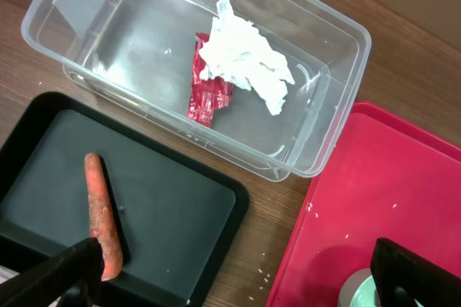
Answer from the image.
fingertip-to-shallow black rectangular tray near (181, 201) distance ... 0.270 meters.
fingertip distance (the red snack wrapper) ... 0.282 meters.
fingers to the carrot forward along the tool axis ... 0.169 meters.
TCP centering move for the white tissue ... Right: 0.002 meters, up: 0.027 meters.
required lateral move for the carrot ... Left.
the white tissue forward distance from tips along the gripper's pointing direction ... 0.293 meters.
